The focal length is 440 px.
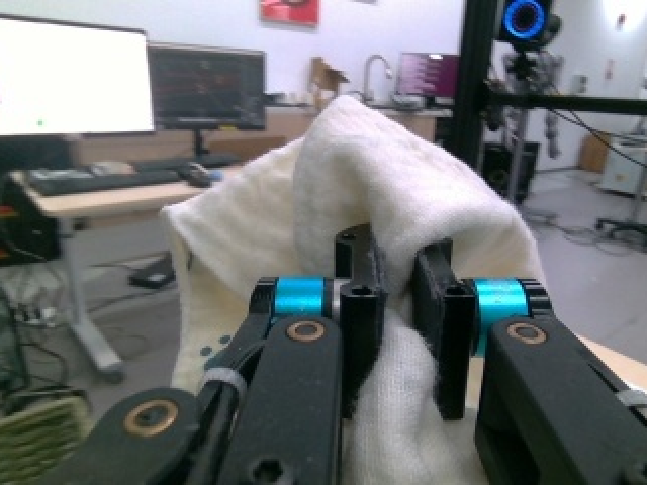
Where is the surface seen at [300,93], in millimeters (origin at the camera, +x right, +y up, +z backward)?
(-160, 1052, -3117)

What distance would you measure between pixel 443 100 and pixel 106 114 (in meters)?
2.93

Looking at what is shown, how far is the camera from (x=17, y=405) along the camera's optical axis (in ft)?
4.69

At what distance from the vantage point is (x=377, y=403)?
0.261ft

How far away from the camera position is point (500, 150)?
3711mm

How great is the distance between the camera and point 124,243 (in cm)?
183.5

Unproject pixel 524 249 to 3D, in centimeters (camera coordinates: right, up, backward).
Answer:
(6.1, -0.2, -12.9)

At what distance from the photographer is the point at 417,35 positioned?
11.775ft

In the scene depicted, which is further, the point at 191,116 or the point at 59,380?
the point at 191,116

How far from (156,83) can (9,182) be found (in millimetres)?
624

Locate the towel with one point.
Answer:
[393,172]

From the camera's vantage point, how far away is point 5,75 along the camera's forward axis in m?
1.35

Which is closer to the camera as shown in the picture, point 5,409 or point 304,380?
point 304,380

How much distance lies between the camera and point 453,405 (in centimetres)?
8.4

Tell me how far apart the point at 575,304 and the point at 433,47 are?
8.489ft

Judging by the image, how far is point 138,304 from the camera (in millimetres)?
2060

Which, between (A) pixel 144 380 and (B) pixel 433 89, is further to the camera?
(B) pixel 433 89

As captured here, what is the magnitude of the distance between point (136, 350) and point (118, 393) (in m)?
0.24
